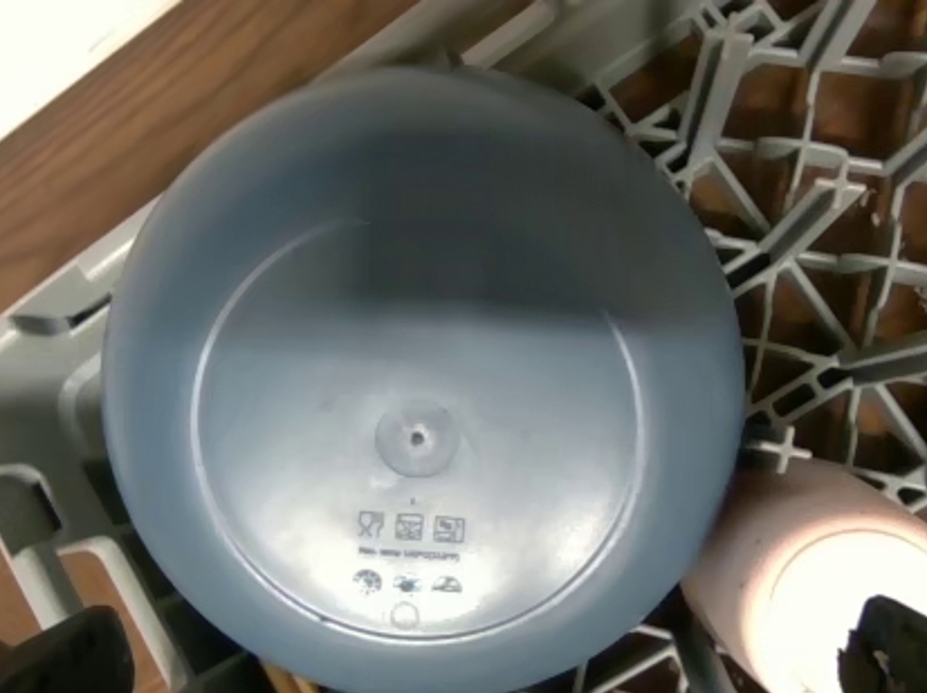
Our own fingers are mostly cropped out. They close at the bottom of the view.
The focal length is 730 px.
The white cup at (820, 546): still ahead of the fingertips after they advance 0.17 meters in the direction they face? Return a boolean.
False

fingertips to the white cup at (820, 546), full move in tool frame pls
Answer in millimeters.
84 millimeters to the right / 36 millimeters down / 77 millimeters forward

